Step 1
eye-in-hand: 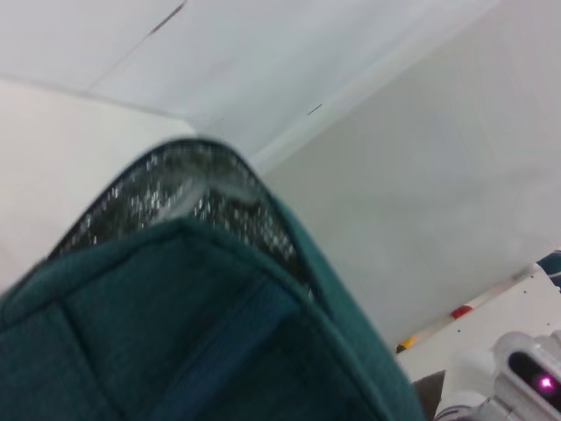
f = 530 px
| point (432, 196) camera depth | 4.8 ft |
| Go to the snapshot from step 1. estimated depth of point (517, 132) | 4.6 ft |
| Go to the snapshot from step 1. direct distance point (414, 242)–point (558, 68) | 1.9 ft |
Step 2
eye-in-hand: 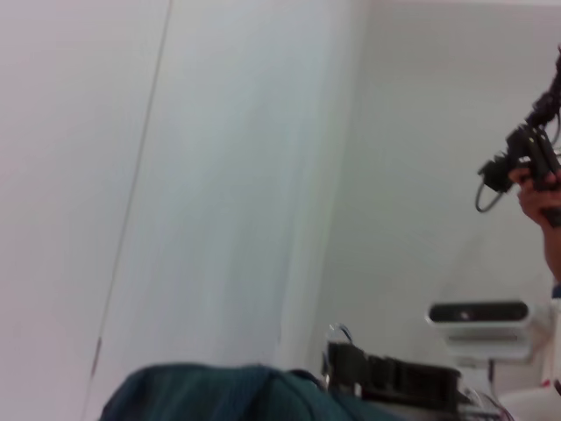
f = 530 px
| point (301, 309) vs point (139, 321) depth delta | 2.4 ft |
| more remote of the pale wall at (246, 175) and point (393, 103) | point (393, 103) |
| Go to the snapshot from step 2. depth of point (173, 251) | 2.5 ft |
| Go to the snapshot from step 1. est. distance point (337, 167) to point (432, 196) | 0.9 ft |
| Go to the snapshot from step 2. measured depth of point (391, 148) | 5.2 ft |
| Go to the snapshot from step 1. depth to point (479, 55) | 4.5 ft |
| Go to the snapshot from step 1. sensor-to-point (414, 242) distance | 5.0 ft |
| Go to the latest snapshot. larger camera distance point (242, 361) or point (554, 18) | point (554, 18) |
